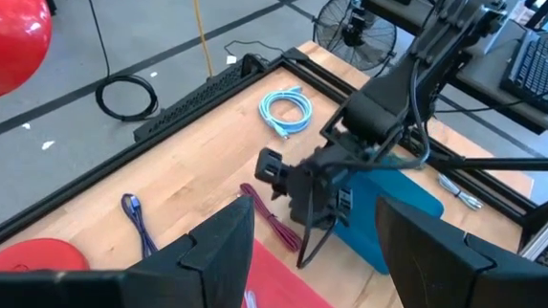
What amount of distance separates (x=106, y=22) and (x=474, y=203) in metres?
2.466

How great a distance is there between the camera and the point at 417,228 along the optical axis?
0.078 metres

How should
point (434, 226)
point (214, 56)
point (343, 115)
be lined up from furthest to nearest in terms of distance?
point (214, 56), point (343, 115), point (434, 226)

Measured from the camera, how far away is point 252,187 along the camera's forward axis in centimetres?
62.9

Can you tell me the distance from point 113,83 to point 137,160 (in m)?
1.419

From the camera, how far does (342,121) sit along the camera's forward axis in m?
0.403

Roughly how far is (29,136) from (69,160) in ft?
0.847

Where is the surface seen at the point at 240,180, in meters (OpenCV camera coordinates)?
(-0.068, 0.054, 0.636)

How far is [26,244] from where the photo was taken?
0.475 meters

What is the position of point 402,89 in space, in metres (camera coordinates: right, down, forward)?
(0.162, -0.082, 0.384)

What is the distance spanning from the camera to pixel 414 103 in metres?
0.376

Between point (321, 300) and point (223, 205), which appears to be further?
point (223, 205)

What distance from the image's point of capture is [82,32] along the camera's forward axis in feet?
6.866

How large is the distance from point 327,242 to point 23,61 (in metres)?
0.512

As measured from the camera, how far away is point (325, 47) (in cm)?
216.1

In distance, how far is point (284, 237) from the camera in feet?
1.882

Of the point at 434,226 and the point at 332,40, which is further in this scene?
the point at 332,40

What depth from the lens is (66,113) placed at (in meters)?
1.680

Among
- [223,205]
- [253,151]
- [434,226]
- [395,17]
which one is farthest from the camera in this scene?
[395,17]

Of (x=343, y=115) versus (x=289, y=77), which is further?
(x=289, y=77)

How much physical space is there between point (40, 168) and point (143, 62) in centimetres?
89.8

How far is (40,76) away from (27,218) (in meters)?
1.709

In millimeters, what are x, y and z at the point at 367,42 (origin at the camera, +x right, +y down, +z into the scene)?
(651, -773, 2111)
